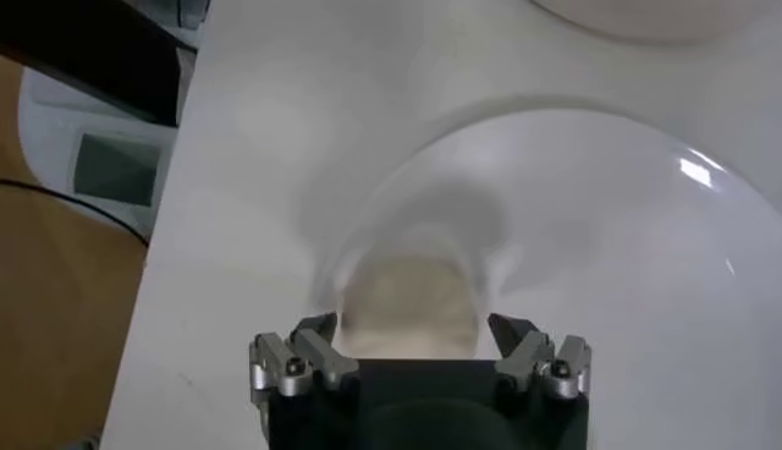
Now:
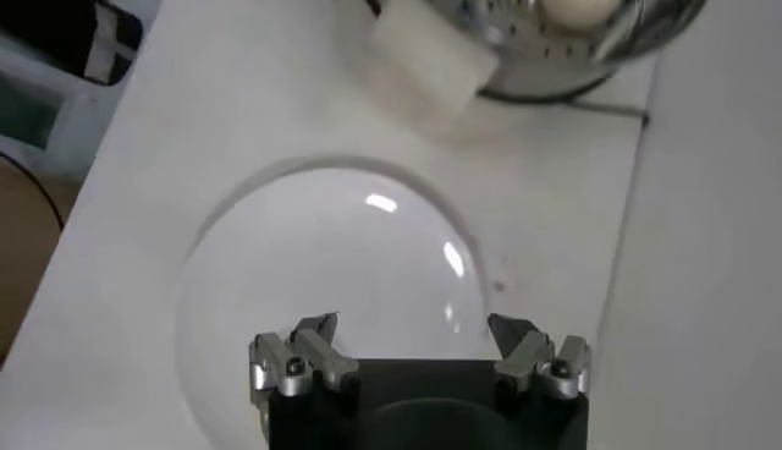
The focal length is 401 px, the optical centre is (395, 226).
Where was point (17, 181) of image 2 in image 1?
[137, 247]
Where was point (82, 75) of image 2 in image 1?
[173, 123]
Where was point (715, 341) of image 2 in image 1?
out of view
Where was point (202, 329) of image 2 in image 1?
hidden
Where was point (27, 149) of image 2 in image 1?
[136, 210]
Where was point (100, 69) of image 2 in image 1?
hidden
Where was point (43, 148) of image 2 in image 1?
[149, 206]
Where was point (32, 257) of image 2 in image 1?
hidden
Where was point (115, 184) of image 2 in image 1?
[199, 203]
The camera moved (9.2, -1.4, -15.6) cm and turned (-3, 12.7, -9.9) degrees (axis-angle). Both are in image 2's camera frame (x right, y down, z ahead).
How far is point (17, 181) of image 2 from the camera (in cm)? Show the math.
Same point in image 1: (137, 247)
Lens distortion: small
With the camera's turn undone = (137, 247) rotated by (3, -12.7, 9.9) degrees = (-10, 166)
Shift in x = -10 − 17 = -27 px
Pixels from centre = -10 − 395 = -405 px
Depth = (focal length × move right − pixels from centre × move ahead) ÷ shift = (401 × 9.2 − (-405) × (-15.6)) ÷ (-27) = (3689.2 − 6318) ÷ (-27) = -2628.8 ÷ (-27) = 97.4 cm
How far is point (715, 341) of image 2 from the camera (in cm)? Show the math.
Same point in image 1: out of view, so can't triangulate
Estimated depth ≈ 38.6 cm
